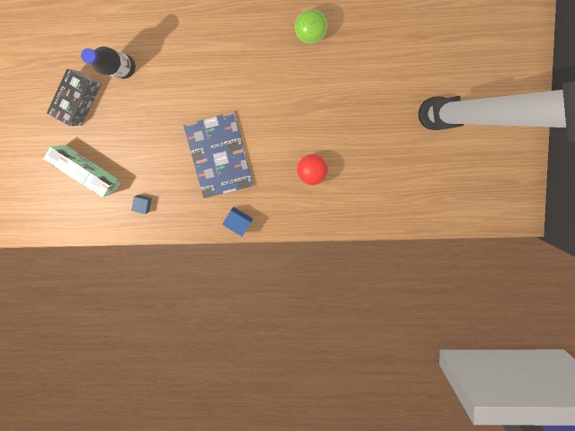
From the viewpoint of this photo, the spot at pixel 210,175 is 1.4 meters away.
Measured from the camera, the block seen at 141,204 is 1.3 meters away.
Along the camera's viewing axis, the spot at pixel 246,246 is 2.3 meters out.
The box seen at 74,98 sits 1.3 meters from the camera.
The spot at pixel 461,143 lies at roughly 1.3 meters from the camera.
